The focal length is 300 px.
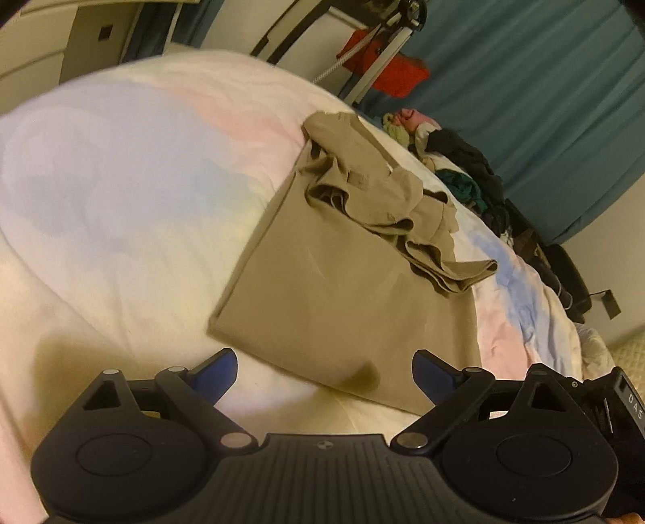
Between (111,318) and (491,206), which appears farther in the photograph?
(491,206)

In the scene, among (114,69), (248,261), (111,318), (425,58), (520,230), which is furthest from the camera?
(520,230)

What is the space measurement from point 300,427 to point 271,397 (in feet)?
0.083

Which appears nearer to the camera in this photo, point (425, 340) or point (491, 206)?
point (425, 340)

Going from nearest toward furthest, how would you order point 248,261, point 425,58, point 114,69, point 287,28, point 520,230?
point 248,261, point 114,69, point 287,28, point 425,58, point 520,230

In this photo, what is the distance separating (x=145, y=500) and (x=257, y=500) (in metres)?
0.022

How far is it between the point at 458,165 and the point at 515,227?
31.66 inches

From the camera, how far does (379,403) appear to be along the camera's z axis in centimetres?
20.2

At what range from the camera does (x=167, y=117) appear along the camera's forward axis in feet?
0.797

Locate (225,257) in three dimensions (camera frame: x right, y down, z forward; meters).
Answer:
(-0.069, -0.013, 0.201)

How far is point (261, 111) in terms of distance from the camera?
1.158 ft

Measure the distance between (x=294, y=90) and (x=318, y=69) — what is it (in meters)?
1.143

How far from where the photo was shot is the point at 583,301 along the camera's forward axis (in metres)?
1.276

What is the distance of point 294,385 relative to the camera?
178 millimetres

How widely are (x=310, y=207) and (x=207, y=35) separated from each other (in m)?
1.692

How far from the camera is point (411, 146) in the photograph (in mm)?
1228

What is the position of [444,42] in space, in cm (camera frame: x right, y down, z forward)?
(58.0, -113.5, 104.2)

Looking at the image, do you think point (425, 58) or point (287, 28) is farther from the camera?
point (425, 58)

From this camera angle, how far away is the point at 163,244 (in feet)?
0.584

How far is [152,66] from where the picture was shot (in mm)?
286

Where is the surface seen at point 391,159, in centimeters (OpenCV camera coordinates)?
(10.9, -19.1, 46.0)

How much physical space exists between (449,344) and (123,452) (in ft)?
0.996

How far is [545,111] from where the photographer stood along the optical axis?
1.128m
